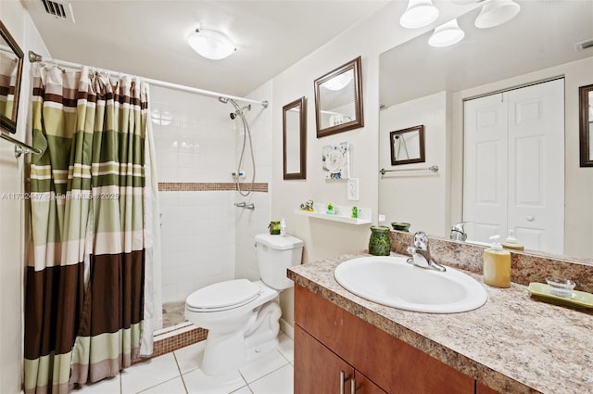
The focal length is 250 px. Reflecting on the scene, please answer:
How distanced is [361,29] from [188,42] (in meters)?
1.10

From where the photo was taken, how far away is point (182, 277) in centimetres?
257

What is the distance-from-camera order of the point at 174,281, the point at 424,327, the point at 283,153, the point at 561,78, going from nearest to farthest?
the point at 424,327, the point at 561,78, the point at 283,153, the point at 174,281

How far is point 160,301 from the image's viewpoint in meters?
1.73

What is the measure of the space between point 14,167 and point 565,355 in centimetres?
207

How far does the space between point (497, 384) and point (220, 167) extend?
2707 mm

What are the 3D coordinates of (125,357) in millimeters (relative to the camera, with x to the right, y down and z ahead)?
(-1077, 1010, 1591)

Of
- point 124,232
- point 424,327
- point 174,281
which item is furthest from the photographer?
point 174,281

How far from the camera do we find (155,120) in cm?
242

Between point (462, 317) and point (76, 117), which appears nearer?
point (462, 317)

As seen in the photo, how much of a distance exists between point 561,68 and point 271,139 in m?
1.78

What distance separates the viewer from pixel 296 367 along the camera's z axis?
1.02m

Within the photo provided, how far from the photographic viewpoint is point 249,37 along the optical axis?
1.63 m

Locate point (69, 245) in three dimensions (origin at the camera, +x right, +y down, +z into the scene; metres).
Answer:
(-1.26, 0.27, 1.40)

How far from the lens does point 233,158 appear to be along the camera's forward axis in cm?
286

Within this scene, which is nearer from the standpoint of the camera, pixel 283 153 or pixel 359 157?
pixel 359 157

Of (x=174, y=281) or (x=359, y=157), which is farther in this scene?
(x=174, y=281)

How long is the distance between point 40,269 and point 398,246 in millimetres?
1899

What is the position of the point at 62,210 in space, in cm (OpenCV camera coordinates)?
(-133, 8, 143)

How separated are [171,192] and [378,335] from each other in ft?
7.80

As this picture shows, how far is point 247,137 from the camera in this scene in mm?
2607

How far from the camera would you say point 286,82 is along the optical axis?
6.74 ft

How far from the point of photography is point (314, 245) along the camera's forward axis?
70.9 inches
